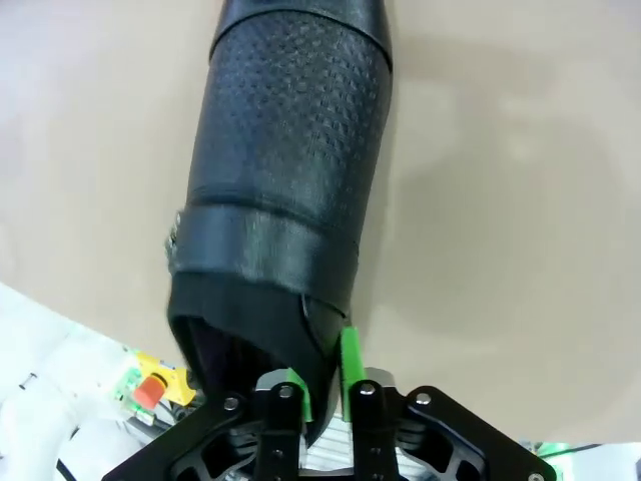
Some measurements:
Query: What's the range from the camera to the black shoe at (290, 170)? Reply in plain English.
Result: Somewhere near 10.6 centimetres.
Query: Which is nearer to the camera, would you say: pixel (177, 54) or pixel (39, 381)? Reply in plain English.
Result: It looks like pixel (177, 54) is nearer.
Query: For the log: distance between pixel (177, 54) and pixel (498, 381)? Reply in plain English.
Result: Looks like 28.6 centimetres.
